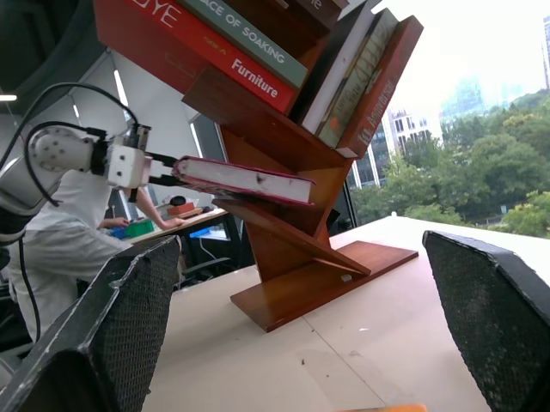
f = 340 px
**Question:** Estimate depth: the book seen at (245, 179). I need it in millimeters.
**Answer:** approximately 399 millimeters

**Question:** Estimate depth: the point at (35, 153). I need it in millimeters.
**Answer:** approximately 423 millimeters

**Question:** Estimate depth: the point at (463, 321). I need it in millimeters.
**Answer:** approximately 81 millimeters

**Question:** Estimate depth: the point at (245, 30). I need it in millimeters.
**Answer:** approximately 384 millimeters

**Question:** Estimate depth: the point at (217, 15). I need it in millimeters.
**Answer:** approximately 373 millimeters

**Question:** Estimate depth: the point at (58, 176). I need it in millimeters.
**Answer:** approximately 454 millimeters

